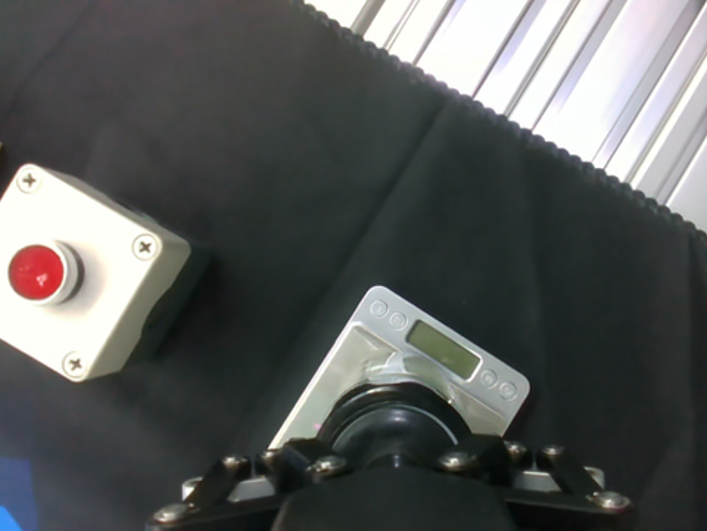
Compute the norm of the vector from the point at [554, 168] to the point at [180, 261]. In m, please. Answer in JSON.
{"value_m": 0.213}

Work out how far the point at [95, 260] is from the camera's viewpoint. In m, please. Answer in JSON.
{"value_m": 0.307}

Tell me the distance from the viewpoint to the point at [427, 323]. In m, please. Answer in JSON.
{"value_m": 0.370}

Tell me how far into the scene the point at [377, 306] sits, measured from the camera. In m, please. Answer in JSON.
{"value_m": 0.372}

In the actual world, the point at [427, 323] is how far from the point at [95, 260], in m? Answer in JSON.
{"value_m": 0.172}

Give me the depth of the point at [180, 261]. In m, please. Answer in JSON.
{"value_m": 0.337}

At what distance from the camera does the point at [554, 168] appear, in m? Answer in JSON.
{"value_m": 0.378}

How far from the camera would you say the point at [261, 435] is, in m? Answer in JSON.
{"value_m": 0.383}

